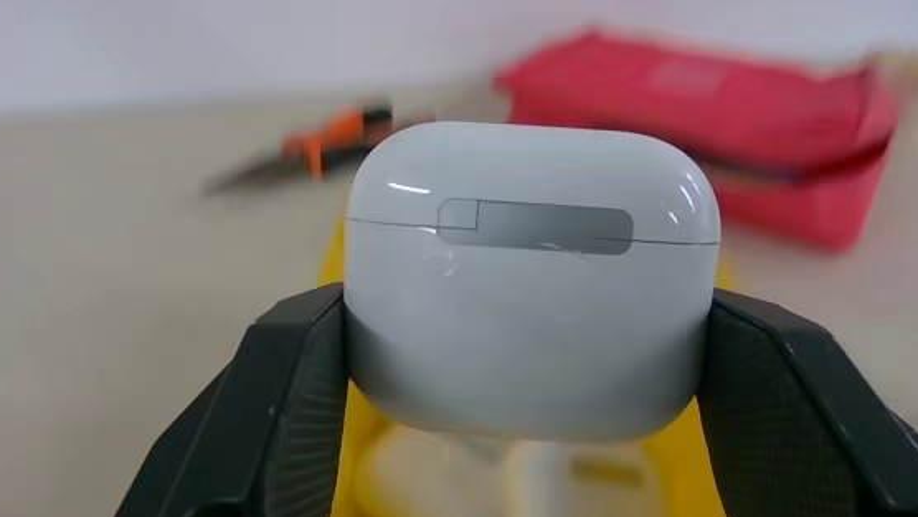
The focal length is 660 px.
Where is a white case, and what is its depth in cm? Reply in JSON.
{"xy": [529, 286], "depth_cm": 8.5}
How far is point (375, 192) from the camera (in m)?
0.087
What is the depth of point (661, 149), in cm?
8.6
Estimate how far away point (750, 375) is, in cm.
7.8
